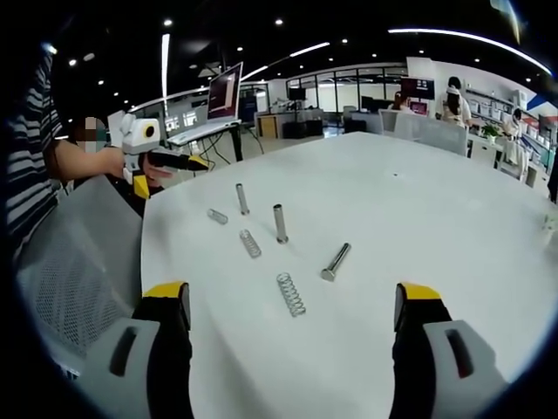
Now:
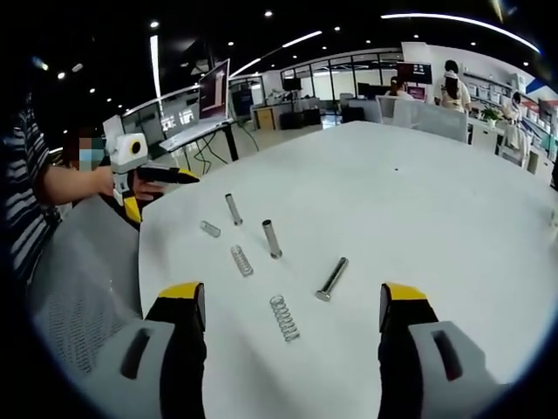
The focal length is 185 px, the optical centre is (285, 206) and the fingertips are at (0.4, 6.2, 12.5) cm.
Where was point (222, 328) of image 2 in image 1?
[229, 305]
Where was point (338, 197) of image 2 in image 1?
[341, 195]
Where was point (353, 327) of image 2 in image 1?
[357, 307]
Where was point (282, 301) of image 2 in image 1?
[288, 279]
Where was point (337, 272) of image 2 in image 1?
[341, 255]
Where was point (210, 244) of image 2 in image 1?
[217, 230]
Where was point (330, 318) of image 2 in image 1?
[335, 297]
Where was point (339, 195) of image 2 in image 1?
[342, 193]
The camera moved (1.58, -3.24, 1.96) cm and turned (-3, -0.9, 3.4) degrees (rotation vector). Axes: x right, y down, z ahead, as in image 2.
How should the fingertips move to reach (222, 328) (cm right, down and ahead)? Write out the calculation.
Match in image 1: (229, 305)
Lens distortion: too large to triangulate
Estimated depth ≈ 16.5 cm
Right of the camera ≈ -7.1 cm
Down from the camera ≈ 13.8 cm
From the fingertips = (right, down, depth) - fingertips = (-7.1, 13.8, 16.5) - (0.4, 6.2, 12.5) = (-7.5, 7.6, 4.0) cm
Is that point where the fingertips would close? no
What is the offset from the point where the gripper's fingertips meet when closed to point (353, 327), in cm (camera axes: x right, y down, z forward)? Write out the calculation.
Match in image 1: (357, 307)
Lens distortion: too large to triangulate
Estimated depth ≈ 14.6 cm
Right of the camera ≈ 6.7 cm
Down from the camera ≈ 12.1 cm
From the fingertips = (right, down, depth) - fingertips = (6.7, 12.1, 14.6) - (0.4, 6.2, 12.5) = (6.3, 5.9, 2.1) cm
Is that point where the fingertips would close? no
